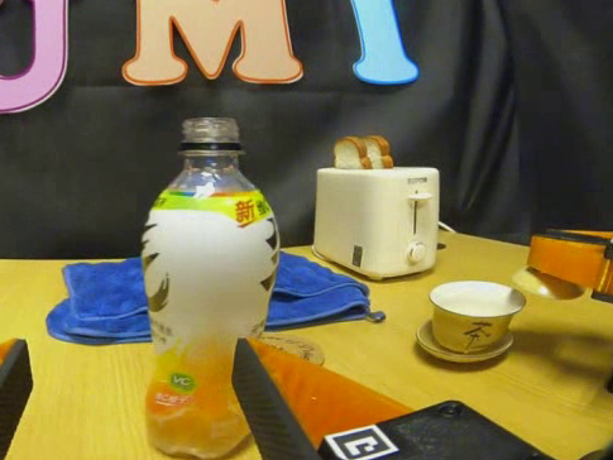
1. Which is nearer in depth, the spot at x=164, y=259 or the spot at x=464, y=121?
the spot at x=164, y=259
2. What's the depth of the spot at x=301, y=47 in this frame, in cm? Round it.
roughly 82 centimetres
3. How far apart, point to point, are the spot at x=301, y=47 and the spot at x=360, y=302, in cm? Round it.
roughly 66 centimetres
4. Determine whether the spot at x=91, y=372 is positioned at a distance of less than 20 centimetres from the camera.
no
